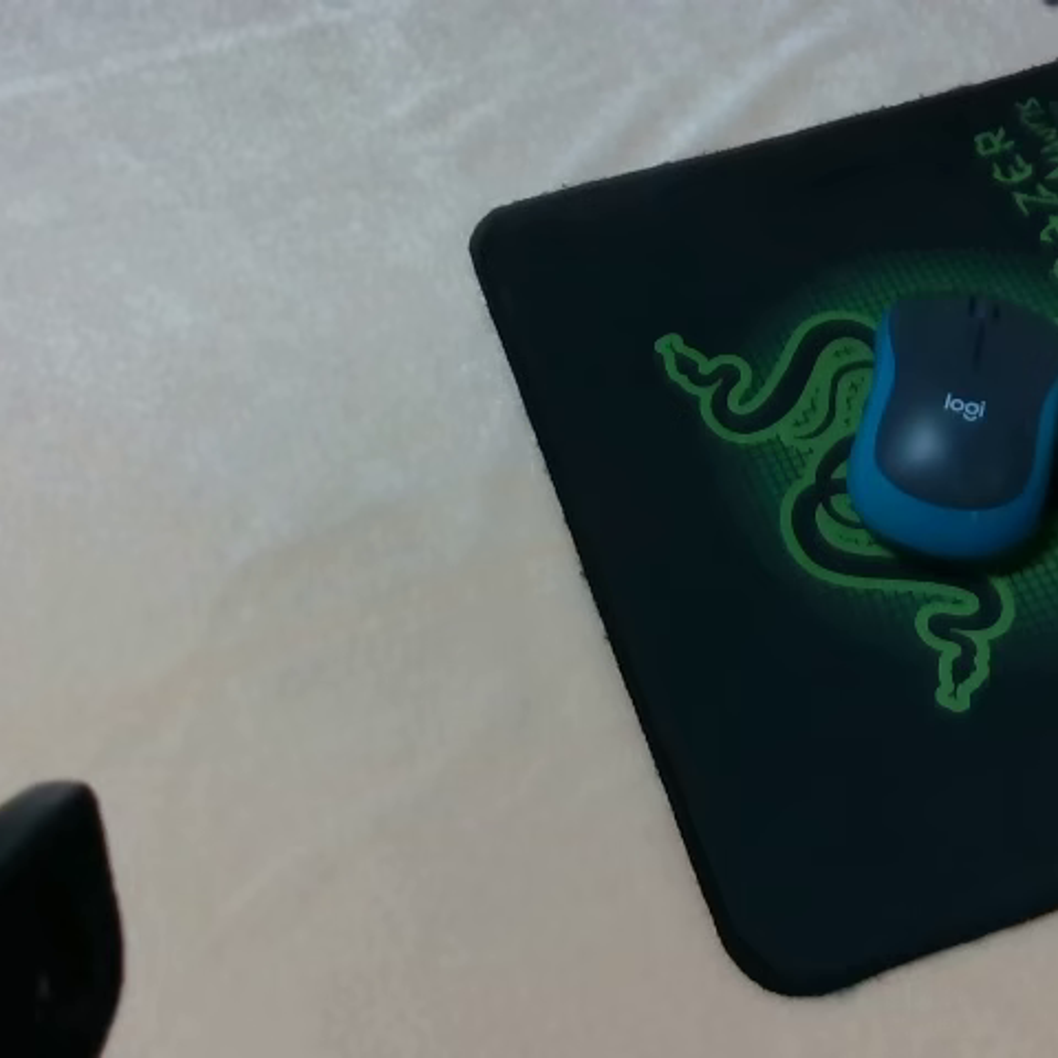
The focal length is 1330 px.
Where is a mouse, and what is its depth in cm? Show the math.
Pixel: (975, 373)
Endpoints: (867, 407), (1055, 447)
Size in the image = sqrt((1055 - 867)^2 + (447 - 407)^2) = 192 px
True size: about 5.2 cm
Distance = focal length * true size / size in the image = 1330 * 5.2 / 192 = 36.0 cm
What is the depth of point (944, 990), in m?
0.330
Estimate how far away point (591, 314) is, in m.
0.437
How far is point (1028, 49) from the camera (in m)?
0.498
